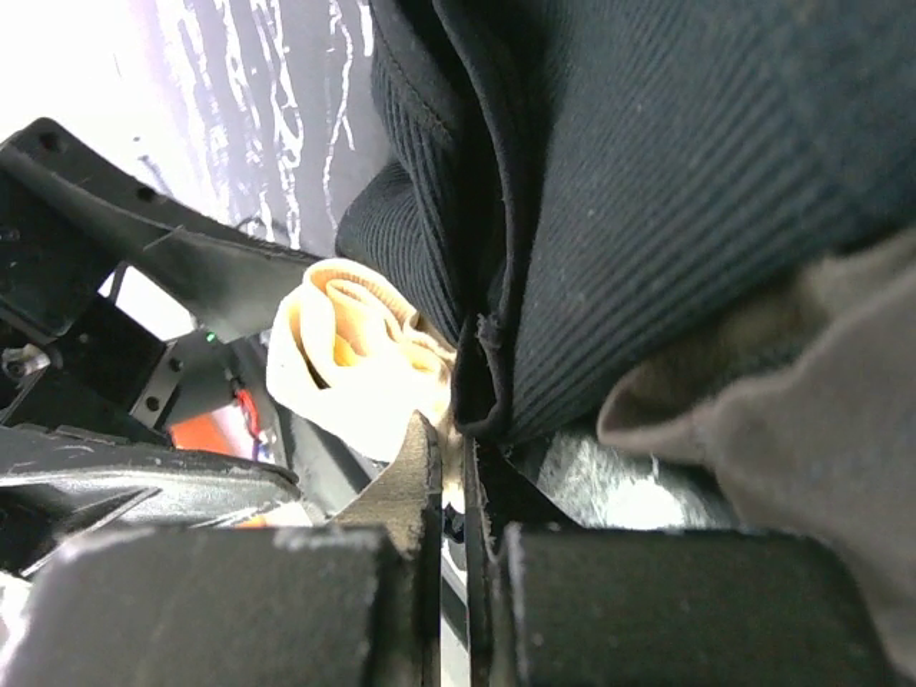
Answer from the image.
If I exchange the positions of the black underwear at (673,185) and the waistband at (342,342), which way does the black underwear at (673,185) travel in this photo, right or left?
left
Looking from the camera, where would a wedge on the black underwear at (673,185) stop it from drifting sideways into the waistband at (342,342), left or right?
left
